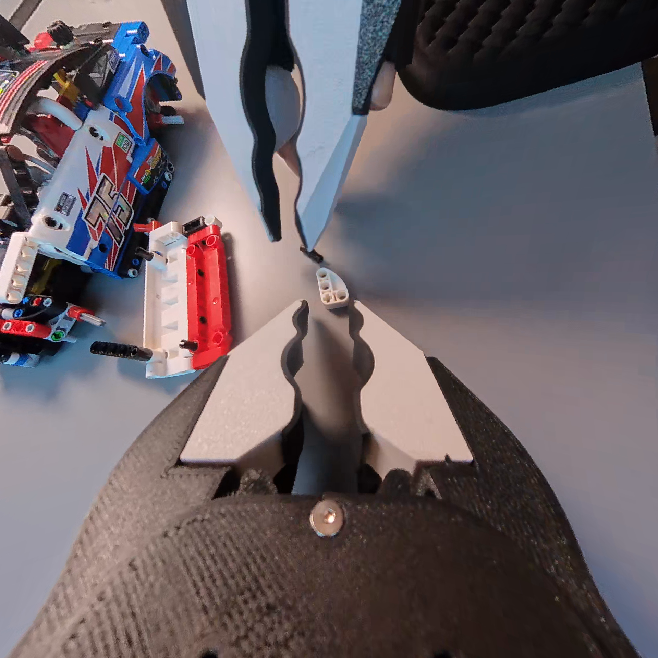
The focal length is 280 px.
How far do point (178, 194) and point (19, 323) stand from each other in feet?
0.409

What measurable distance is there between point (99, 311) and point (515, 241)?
10.26 inches

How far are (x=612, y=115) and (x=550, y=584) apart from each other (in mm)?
255

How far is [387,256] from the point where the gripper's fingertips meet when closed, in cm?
4.7

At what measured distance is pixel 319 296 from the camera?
16.3 cm

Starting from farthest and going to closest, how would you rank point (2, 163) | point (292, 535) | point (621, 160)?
point (621, 160) > point (2, 163) > point (292, 535)

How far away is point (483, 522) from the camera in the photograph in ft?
0.174

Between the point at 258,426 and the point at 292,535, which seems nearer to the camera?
the point at 292,535

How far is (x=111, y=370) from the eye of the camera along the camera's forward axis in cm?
16.8

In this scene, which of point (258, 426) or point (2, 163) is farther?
point (2, 163)

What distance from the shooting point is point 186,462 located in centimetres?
6.3

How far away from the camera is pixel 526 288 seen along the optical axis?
147 mm

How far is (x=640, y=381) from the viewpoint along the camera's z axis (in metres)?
0.127

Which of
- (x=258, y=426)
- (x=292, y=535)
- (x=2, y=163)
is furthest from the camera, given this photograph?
(x=2, y=163)

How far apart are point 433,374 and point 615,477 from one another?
10.5cm

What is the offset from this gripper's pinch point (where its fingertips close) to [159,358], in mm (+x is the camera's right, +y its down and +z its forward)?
(-96, 31, 3)

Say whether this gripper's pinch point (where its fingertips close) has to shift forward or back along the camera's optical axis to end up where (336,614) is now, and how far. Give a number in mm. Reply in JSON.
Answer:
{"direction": "back", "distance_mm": 113}

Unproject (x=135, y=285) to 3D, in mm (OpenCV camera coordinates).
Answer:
(-129, -29, 184)

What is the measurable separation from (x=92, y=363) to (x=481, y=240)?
0.805ft

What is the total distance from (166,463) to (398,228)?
0.531 feet

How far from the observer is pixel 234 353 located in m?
0.095

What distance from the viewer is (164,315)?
0.552 ft

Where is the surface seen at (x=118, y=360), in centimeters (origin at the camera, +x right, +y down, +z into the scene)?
(-12.9, 1.9, 16.9)

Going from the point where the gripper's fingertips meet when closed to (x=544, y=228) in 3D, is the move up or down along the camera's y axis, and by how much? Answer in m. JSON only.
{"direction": "up", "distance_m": 0.042}

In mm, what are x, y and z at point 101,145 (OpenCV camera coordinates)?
(-139, -112, 169)

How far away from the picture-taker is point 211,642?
0.123ft
